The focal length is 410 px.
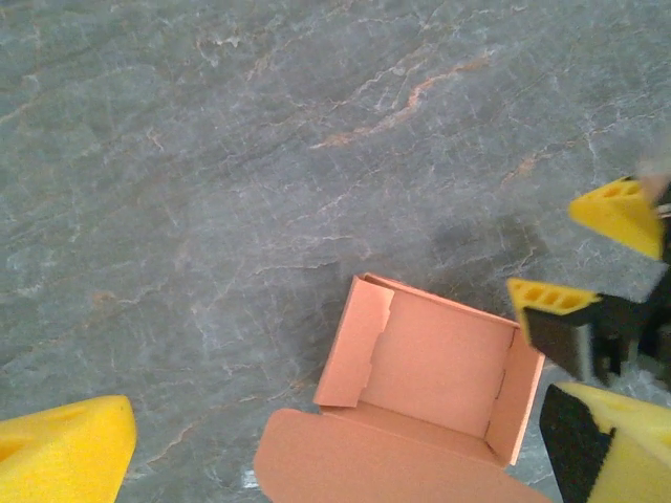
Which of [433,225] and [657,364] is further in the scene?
[433,225]

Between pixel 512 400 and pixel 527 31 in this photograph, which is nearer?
pixel 512 400

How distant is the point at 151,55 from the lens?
13.96 inches

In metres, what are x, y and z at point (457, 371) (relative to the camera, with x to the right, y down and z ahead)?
(0.107, 0.100, 0.346)

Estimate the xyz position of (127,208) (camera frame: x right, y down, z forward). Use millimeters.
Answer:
(-172, -38, 348)

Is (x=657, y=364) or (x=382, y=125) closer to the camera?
(x=657, y=364)

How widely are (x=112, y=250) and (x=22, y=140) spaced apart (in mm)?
123

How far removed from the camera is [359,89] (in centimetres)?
35.7

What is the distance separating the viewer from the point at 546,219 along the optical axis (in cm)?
35.5

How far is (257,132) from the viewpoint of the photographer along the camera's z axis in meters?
0.353

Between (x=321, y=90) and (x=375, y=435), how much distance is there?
0.279 m

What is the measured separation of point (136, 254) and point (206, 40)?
7.65 inches

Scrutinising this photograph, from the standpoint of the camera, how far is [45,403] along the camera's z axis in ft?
1.115

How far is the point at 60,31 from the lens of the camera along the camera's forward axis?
0.354 metres

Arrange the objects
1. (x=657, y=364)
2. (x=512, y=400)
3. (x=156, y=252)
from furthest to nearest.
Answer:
(x=156, y=252) > (x=512, y=400) > (x=657, y=364)

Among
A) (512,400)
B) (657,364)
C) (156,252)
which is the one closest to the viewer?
(657,364)

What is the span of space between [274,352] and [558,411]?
0.280m

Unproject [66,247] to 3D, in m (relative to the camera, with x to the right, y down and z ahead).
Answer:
(-0.223, -0.004, 0.346)

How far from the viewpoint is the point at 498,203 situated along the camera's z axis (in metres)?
0.355

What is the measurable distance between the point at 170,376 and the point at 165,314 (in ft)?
0.170

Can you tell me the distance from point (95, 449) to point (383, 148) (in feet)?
1.041

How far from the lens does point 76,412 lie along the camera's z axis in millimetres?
79

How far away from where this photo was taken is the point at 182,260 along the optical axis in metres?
0.347
